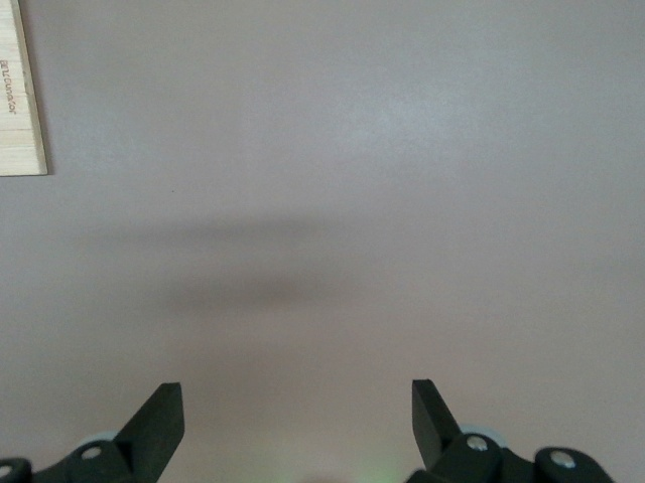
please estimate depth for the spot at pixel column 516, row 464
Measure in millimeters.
Roughly 103 millimeters from the viewpoint.
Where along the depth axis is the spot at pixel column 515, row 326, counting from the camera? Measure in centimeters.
The camera is 60.2 centimeters from the spot at pixel column 515, row 326.
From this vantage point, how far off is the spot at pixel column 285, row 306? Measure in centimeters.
60.6 centimeters.
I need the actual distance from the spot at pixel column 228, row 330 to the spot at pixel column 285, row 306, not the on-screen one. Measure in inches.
Straight line: 4.0 inches.
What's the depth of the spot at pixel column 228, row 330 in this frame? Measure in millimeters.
The depth is 616 millimeters.
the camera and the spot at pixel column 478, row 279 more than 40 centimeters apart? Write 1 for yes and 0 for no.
1
